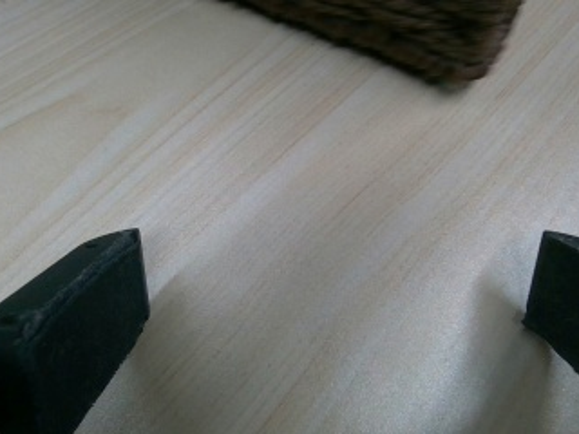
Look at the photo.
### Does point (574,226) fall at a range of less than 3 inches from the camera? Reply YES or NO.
NO

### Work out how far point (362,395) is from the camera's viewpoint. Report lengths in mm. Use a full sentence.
Point (362,395) sits 87 millimeters from the camera.

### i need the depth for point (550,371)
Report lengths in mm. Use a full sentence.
Along the camera's viewing axis, point (550,371) is 88 millimeters out.

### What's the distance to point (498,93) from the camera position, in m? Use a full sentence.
The distance from the camera to point (498,93) is 0.126 meters.

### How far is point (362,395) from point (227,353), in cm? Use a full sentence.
The distance from point (362,395) to point (227,353) is 3.3 centimeters.

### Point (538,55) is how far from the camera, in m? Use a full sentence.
The camera is separated from point (538,55) by 0.133 meters.

